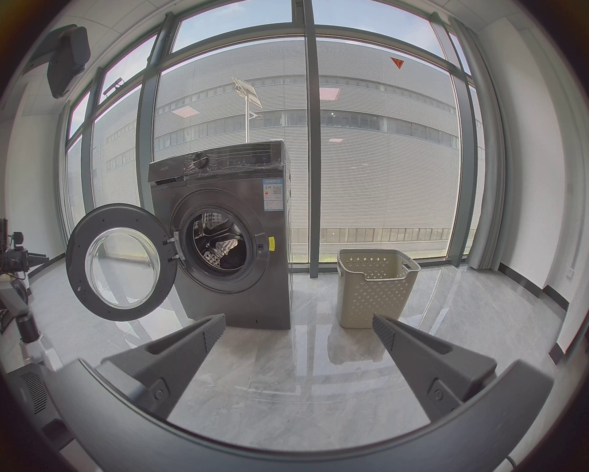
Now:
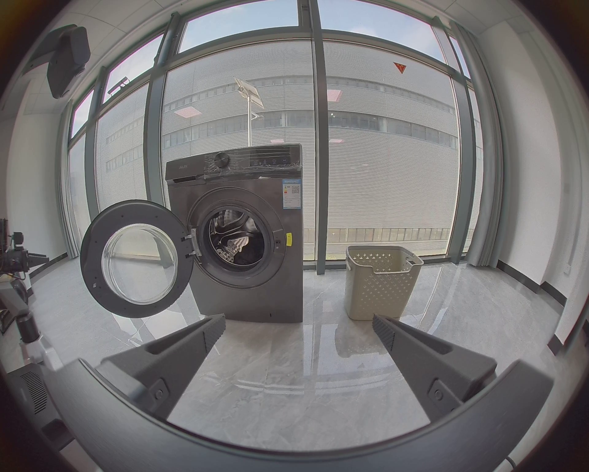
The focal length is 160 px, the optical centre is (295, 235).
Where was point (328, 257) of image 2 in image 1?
[323, 259]
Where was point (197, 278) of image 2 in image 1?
[182, 282]
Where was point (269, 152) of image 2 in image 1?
[249, 151]
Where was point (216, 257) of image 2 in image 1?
[200, 261]
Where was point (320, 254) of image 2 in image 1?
[313, 257]
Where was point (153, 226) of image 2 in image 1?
[134, 229]
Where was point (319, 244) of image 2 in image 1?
[312, 247]
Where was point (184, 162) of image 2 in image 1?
[166, 163]
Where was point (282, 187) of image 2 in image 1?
[263, 187]
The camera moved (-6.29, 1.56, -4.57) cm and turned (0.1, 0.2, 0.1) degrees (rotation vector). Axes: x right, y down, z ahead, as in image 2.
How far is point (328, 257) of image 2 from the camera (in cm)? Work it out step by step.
Match in image 1: (323, 259)
Lens distortion: small
Corrected for the turn = (323, 259) rotated by (-0.1, -0.2, -0.1) degrees = (322, 259)
Shift in x = 322 − 328 = -6 px, too small to triangulate
Estimated depth ≈ 132.0 cm
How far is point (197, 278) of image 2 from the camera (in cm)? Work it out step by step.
Match in image 1: (182, 282)
Lens distortion: too large to triangulate
Estimated depth ≈ 69.7 cm
